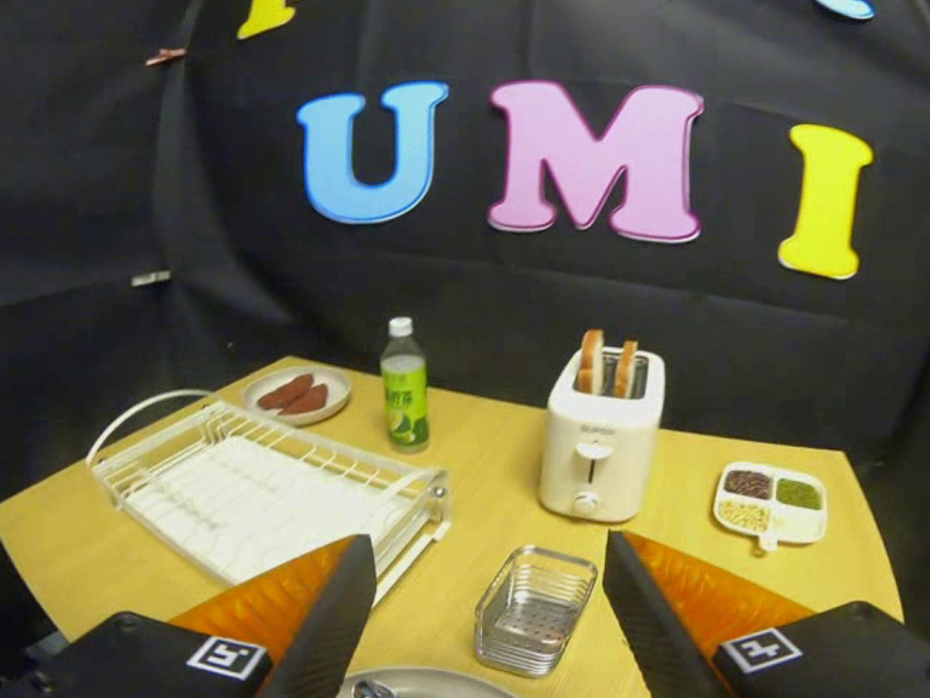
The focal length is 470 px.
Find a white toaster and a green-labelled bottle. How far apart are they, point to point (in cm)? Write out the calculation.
White toaster: pixel (604, 427), depth ≈ 44.6 cm
Green-labelled bottle: pixel (401, 363), depth ≈ 59.4 cm
Gap across the image ≈ 23.8 cm
Depth gap = 59.4 - 44.6 = 14.8 cm
Total distance = sqrt(gap across the image^2 + depth gap^2) = sqrt(23.8^2 + 14.8^2) = 28.0 cm
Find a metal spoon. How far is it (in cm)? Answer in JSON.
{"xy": [382, 694], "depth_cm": 24.9}
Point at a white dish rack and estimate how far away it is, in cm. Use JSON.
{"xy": [248, 491], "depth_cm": 50.8}
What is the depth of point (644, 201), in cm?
65.5
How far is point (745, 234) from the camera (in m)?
0.631
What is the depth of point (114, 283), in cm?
80.7
